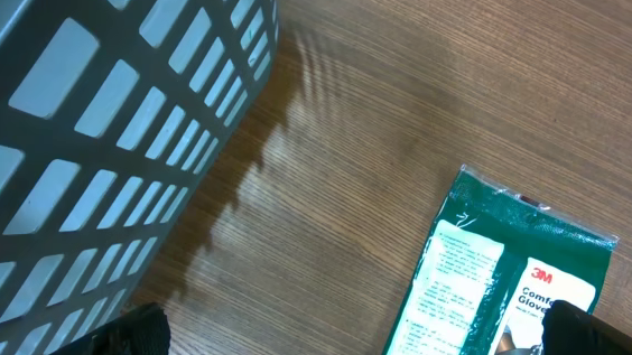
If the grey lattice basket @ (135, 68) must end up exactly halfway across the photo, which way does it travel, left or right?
Right

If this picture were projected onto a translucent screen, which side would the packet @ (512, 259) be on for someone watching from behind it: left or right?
Left

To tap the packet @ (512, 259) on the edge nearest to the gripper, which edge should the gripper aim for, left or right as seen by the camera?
Left

